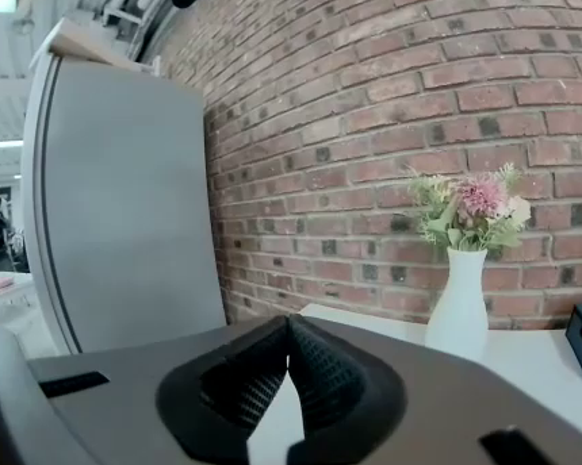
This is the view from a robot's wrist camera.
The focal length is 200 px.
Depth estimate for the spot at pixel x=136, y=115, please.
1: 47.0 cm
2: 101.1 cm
1: 47.0 cm

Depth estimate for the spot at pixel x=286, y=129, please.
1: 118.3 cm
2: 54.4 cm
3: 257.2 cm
2: 54.4 cm

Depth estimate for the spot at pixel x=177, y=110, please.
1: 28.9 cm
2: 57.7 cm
2: 57.7 cm

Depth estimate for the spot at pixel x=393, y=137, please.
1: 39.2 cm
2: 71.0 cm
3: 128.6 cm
1: 39.2 cm

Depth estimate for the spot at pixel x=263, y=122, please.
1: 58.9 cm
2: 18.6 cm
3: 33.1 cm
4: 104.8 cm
1: 58.9 cm

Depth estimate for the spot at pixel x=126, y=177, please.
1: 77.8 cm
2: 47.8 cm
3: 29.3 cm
2: 47.8 cm

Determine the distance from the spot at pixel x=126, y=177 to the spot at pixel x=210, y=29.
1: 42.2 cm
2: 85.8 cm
2: 85.8 cm

